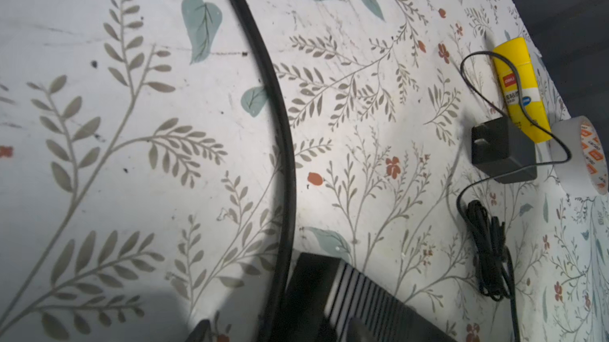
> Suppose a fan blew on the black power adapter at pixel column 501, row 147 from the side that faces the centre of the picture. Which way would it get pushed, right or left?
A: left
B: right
B
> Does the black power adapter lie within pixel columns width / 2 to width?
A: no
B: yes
B
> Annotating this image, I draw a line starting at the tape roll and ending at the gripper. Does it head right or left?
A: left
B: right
A
